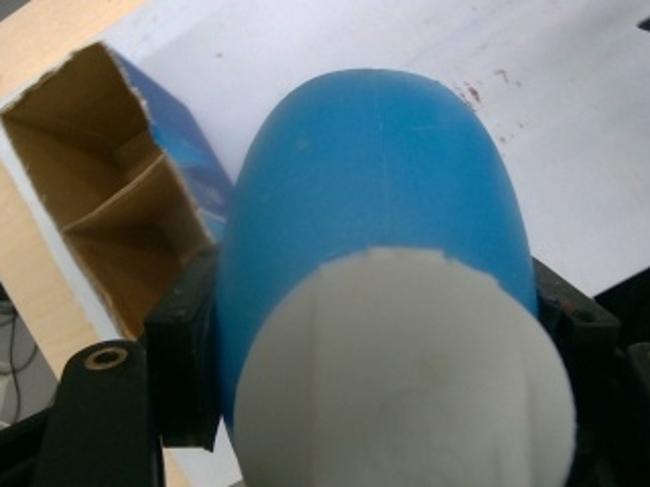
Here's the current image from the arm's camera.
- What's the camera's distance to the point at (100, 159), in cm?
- 43.9 cm.
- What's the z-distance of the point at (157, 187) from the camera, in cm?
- 35.5 cm.
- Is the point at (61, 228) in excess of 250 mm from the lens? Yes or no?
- Yes.
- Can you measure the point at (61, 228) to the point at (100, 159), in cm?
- 14.5 cm.
